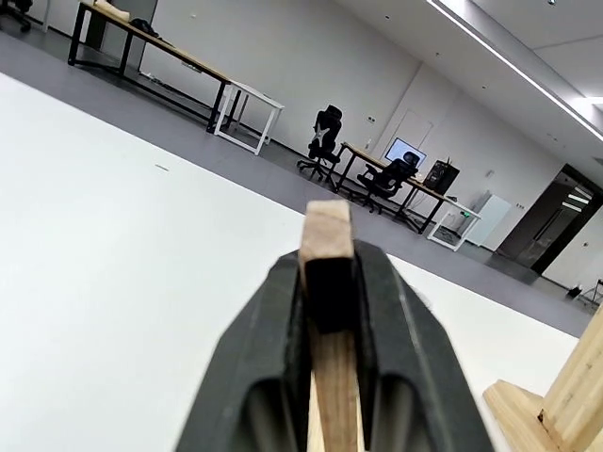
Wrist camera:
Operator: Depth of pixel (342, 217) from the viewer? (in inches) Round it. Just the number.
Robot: 3
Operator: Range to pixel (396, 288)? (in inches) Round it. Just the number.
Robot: 3
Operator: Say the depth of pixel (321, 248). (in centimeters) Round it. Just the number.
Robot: 7
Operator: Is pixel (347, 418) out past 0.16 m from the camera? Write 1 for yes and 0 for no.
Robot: 0
